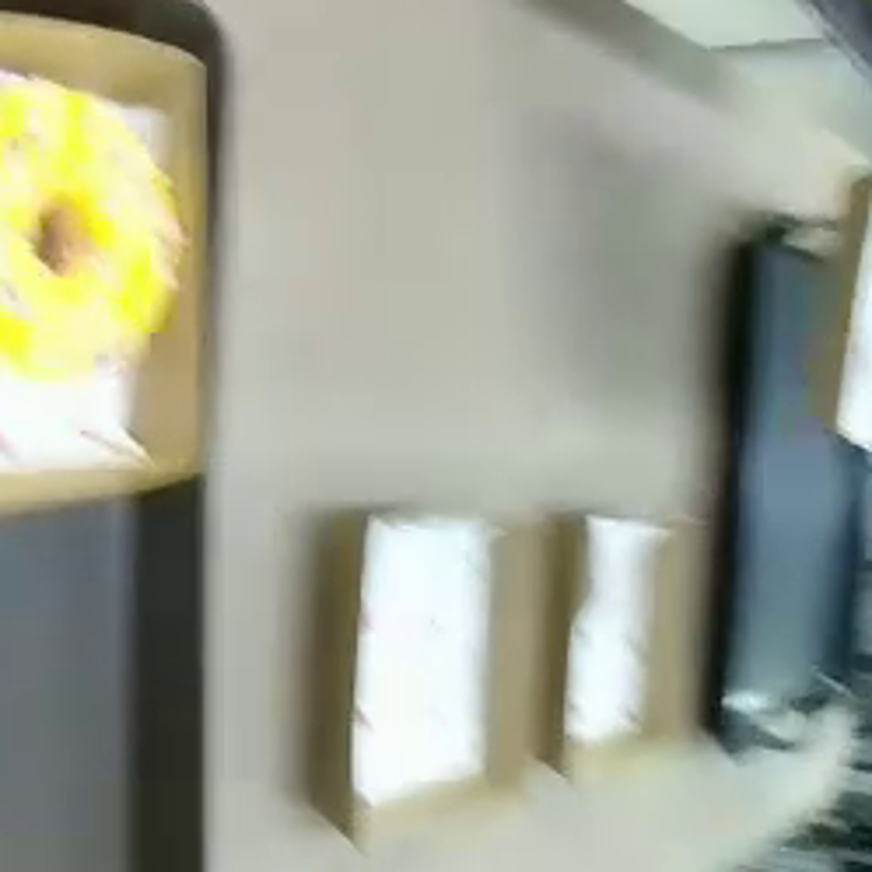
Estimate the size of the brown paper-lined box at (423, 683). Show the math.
Actual size ≈ 14.4 cm
Endpoints: (416, 817), (434, 513)
Size in the image = √((434 - 416)² + (817 - 513)²) = 305 px
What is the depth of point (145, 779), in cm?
45.4
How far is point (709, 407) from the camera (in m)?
0.820
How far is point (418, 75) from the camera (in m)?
0.541
